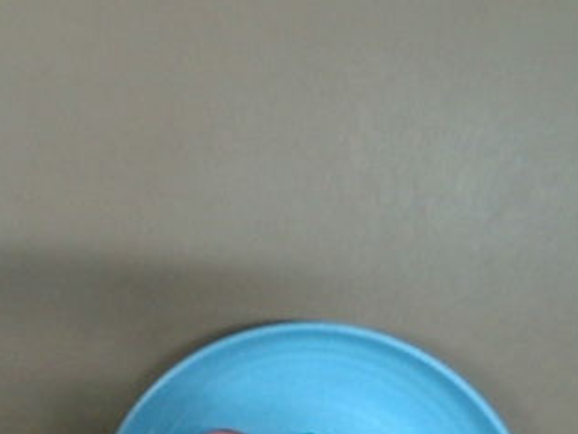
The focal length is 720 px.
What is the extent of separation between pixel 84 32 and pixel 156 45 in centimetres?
3.5

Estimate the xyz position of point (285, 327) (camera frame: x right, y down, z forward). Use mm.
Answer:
(-2, 48, 306)

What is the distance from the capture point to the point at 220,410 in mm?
326

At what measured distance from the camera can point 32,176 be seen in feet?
1.104

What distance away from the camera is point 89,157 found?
0.336 metres

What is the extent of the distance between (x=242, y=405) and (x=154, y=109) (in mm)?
144

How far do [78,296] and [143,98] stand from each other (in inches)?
3.88

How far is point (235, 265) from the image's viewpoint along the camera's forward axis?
33.3 cm

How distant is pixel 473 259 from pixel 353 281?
55mm

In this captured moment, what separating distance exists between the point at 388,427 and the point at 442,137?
13.4cm

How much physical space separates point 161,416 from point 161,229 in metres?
0.086

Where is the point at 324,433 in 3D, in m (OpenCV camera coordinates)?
(0.016, 0.100, 0.326)

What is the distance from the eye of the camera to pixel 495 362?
32.9 cm

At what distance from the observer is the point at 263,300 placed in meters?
0.332

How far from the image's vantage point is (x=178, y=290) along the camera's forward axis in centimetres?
33.3

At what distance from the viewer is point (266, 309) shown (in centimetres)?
33.2

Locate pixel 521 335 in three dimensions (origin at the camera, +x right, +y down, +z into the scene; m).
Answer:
(0.105, 0.054, 0.329)

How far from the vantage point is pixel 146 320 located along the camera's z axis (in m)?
0.333
